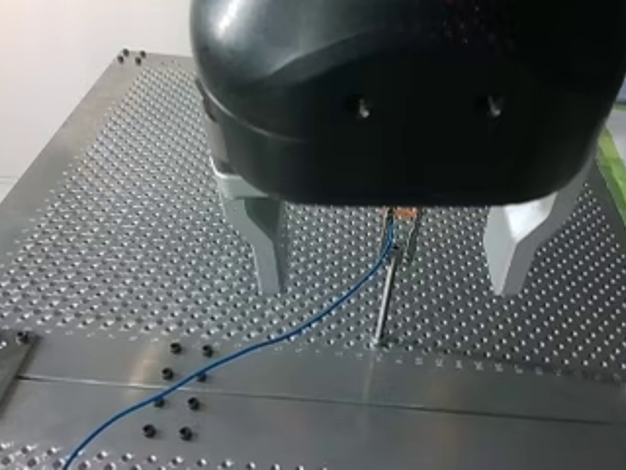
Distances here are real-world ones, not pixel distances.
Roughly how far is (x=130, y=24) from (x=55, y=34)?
0.654 feet

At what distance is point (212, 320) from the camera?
0.609m

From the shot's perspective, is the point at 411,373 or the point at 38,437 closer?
the point at 38,437

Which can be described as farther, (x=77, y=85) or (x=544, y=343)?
(x=77, y=85)

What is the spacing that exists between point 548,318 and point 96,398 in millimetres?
463

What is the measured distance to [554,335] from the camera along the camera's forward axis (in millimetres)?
617

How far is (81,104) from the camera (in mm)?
936

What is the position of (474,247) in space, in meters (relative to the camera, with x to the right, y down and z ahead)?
(0.199, 0.016, 0.723)

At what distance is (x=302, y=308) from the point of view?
24.72 inches

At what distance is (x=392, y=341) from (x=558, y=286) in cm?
22.4

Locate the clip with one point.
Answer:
(409,214)

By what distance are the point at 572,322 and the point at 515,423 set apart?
163 millimetres

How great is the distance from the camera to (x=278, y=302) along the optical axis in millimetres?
632

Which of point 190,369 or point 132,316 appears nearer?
point 190,369

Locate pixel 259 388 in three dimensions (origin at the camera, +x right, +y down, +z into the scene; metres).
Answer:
(-0.049, 0.141, 0.544)

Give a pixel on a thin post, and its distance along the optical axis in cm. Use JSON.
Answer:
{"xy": [384, 304], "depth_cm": 56.4}

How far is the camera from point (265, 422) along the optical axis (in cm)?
51.8

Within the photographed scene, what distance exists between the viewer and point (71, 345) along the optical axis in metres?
0.573

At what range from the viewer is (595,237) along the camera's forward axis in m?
0.755
